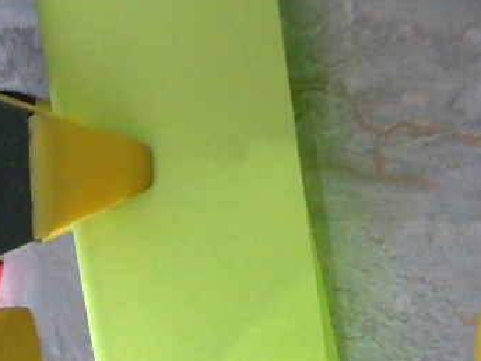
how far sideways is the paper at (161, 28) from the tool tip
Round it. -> left 3 centimeters
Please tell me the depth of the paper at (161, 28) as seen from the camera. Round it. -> around 17 centimeters
